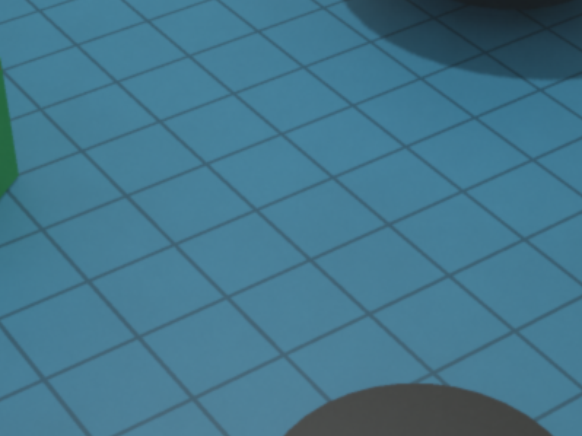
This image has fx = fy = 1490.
> please estimate depth for the point at (x=318, y=108)
[1] 96.0 cm
[2] 61.4 cm
2
> distance from camera to the point at (x=2, y=123)?
[1] 101.1 cm
[2] 55.7 cm
2
> Guess how far the point at (x=48, y=67) is from the lens.
[1] 40.7 cm
[2] 64.0 cm
2
> Distance of the point at (x=296, y=251) from the lens?
[1] 54.2 cm
[2] 79.2 cm
[3] 37.1 cm
1
